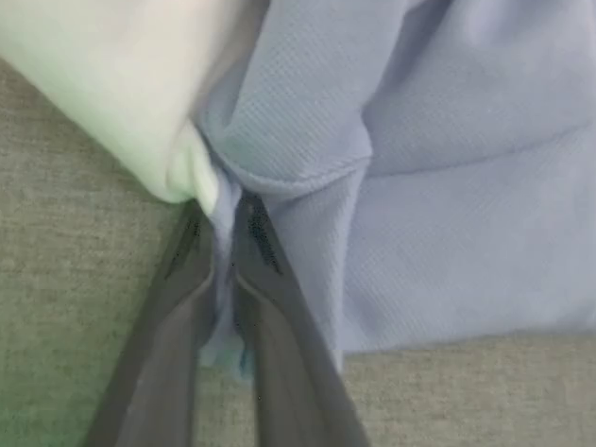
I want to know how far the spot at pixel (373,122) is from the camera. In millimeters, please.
about 105 mm

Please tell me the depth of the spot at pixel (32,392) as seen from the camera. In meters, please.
about 0.084 m

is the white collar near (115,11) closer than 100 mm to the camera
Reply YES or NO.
YES

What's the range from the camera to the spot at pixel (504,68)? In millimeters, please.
about 111 mm

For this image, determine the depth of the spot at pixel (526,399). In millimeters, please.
about 138 mm

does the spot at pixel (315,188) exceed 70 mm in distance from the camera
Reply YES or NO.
YES

